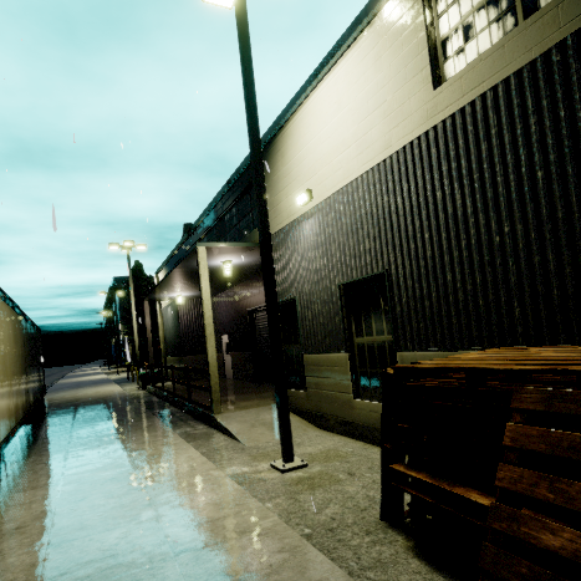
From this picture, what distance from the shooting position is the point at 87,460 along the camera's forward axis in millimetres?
7948

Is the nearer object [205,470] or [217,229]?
[205,470]

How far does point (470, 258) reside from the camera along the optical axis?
5924 mm

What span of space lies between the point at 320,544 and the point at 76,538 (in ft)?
9.59

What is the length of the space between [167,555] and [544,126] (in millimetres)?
6470

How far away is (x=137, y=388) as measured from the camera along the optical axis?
85.2 feet

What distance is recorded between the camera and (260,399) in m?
13.0

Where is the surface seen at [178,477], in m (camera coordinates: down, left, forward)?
(3.14, 1.89, 6.37)

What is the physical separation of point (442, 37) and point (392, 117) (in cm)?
126

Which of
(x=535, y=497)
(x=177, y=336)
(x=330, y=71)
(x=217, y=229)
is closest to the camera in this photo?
(x=535, y=497)

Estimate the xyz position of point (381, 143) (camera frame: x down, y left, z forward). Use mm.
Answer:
(-2629, -1630, 7551)

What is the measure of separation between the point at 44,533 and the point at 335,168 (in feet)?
26.6

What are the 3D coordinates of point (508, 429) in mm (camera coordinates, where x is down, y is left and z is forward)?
(1073, -1657, 3023)

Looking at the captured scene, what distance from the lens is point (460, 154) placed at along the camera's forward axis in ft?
19.9

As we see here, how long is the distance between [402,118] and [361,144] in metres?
1.11

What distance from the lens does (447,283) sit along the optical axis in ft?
20.7

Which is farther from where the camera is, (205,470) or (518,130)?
(205,470)

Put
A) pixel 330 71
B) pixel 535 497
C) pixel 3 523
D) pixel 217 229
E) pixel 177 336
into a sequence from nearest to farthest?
pixel 535 497 < pixel 3 523 < pixel 330 71 < pixel 217 229 < pixel 177 336

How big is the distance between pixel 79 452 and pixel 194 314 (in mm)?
15162

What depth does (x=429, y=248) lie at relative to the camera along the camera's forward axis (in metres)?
6.59

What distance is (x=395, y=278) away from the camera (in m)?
7.30

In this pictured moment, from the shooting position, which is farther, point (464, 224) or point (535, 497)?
point (464, 224)

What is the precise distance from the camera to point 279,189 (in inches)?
441
